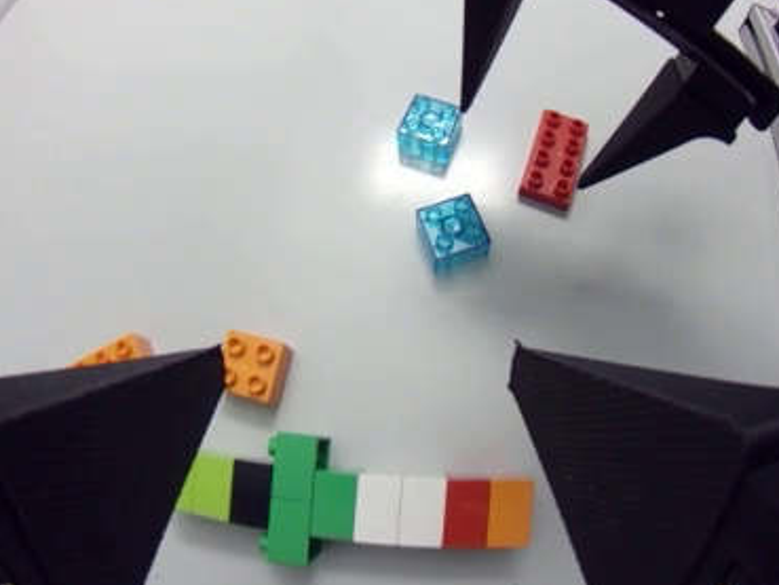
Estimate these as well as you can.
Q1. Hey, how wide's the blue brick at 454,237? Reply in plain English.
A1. Best guess: 1.3 inches.

